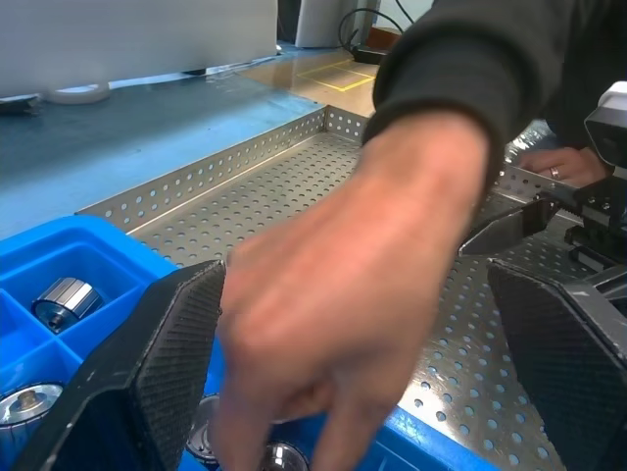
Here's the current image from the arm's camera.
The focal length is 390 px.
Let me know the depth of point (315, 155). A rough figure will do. ~0.51 m
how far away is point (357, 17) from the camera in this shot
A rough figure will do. ~1.03 m
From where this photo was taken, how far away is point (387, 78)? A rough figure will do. ~0.21 m
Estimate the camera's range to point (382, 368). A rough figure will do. ~0.14 m
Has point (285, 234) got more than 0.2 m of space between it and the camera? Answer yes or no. no
